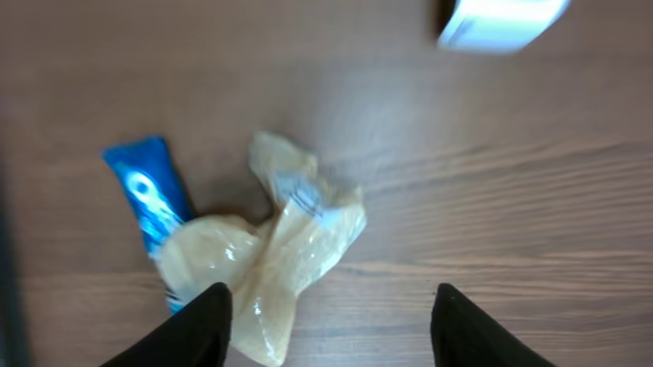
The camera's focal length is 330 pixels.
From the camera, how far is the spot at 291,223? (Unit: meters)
0.291 meters

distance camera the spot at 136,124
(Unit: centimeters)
33.6 centimeters

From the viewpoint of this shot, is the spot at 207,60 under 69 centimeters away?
Yes

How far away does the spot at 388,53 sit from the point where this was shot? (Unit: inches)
13.5 inches

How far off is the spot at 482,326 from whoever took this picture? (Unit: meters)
0.069 meters

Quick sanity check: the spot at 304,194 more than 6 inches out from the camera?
Yes

